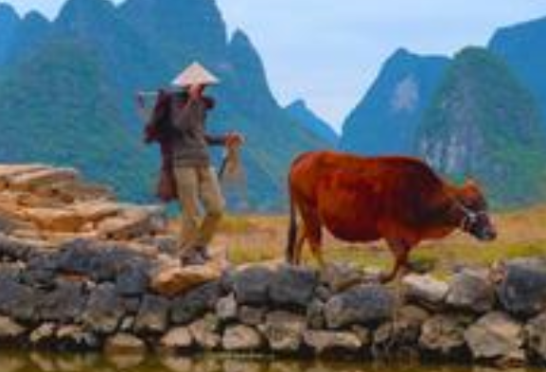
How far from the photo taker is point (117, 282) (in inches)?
415

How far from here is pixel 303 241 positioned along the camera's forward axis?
411 inches

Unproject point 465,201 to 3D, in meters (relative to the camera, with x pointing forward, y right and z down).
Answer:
(9.82, 1.40, 0.11)

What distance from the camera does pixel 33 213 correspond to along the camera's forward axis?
39.3ft

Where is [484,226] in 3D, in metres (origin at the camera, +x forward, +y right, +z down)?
(9.74, 1.53, 0.30)

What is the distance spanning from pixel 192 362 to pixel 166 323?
67 centimetres

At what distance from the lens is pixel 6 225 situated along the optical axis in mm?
11393

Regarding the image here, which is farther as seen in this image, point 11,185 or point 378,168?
point 11,185

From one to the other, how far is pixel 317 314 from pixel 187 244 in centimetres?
164

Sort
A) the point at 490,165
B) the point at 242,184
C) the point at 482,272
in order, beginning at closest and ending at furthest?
the point at 482,272 → the point at 242,184 → the point at 490,165

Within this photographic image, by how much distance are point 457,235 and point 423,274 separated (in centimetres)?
407

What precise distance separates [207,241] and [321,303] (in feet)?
5.26

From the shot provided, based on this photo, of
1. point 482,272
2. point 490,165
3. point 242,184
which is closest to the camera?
point 482,272

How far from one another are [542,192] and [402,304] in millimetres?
12289

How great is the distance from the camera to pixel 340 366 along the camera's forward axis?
9393mm

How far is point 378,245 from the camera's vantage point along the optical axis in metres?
13.9

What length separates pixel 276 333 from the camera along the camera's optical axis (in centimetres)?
987

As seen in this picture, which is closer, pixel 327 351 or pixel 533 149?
pixel 327 351

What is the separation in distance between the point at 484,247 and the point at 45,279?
12.7 ft

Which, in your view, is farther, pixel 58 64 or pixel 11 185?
pixel 58 64

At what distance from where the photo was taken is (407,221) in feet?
32.0

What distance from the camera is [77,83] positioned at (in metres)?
78.1

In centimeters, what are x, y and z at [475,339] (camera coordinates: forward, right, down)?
(922, 138, 105)
